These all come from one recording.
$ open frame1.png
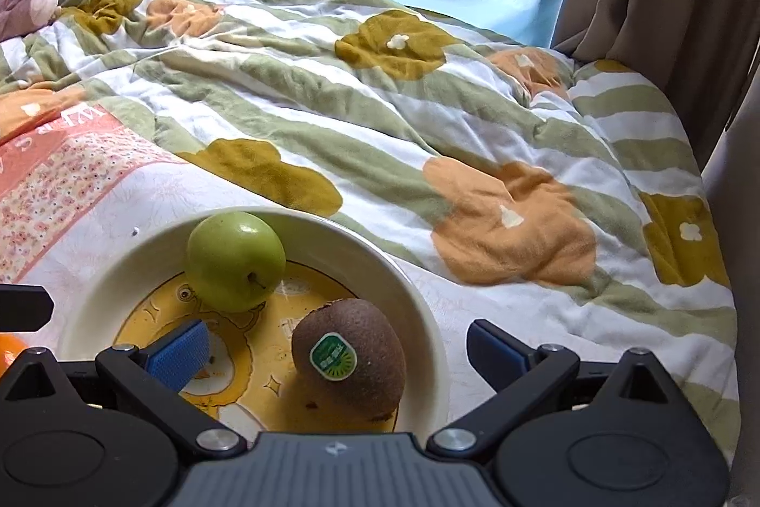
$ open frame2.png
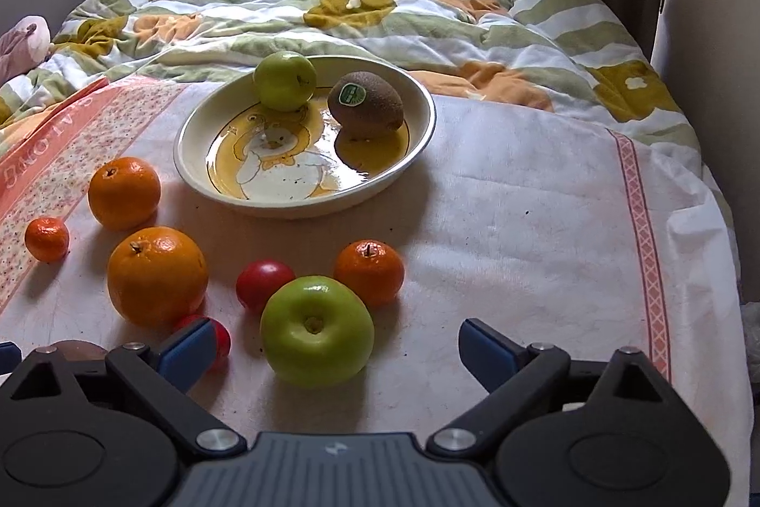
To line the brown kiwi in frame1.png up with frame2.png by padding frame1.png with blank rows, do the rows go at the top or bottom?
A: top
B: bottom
B: bottom
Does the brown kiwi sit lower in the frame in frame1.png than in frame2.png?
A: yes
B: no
A: yes
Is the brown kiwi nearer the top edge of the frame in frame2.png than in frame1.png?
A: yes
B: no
A: yes
